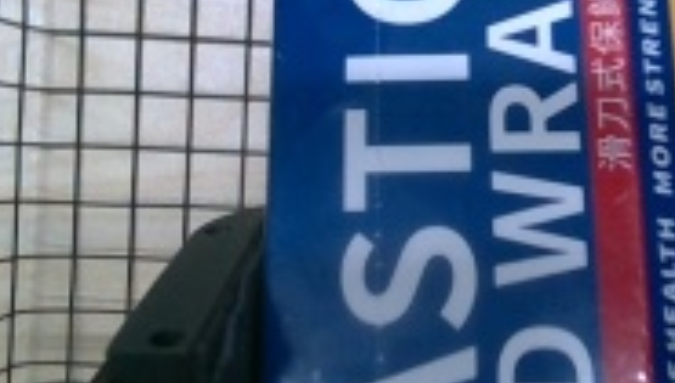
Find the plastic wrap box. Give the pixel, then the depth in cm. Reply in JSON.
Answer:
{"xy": [479, 217], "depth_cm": 7.8}

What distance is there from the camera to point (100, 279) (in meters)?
0.190

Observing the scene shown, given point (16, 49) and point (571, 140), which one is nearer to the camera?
point (571, 140)

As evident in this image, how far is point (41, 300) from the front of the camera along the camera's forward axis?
18.9 centimetres

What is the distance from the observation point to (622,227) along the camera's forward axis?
0.249ft

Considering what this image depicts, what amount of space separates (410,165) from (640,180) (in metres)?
0.023

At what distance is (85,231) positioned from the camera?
0.189m

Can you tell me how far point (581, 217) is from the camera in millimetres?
76

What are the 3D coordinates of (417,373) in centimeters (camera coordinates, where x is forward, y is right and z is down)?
(7.5, 0.8, 1.7)

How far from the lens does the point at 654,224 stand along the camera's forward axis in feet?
0.249

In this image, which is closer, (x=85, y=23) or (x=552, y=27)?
(x=552, y=27)

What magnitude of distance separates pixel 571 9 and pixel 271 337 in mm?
46

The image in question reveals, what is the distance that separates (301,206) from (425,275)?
0.047 feet

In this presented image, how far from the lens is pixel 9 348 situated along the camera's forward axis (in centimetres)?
18.9

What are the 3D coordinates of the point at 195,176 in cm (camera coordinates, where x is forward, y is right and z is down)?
(18.9, -3.3, -0.3)

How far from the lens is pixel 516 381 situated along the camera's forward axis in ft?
0.240
